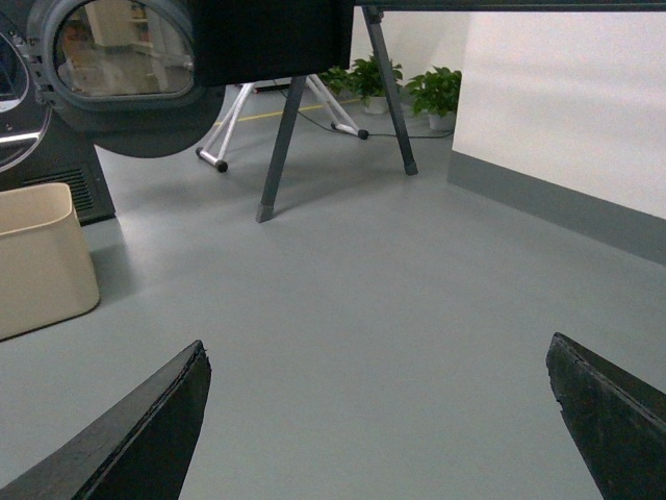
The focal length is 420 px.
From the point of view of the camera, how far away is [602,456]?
8.2 cm

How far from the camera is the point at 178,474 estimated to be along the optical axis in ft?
0.279

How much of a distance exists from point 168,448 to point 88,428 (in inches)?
0.65

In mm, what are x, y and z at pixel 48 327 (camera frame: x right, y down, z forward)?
(-621, 158, 894)

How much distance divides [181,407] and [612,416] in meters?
0.084

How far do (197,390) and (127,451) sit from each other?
2.5 cm

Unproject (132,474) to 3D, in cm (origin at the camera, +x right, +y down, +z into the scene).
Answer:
(-3.4, 3.7, 6.9)

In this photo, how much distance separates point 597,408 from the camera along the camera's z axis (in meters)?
0.082

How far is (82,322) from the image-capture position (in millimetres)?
907

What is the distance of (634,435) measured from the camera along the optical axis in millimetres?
74

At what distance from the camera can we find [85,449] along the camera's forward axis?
6.6 cm

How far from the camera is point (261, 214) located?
50.27 inches

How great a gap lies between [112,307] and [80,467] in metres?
1.001

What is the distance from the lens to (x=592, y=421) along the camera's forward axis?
8.3 cm

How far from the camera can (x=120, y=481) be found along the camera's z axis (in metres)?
0.066

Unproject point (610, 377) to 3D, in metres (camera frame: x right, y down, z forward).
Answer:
(0.054, 0.024, 0.080)
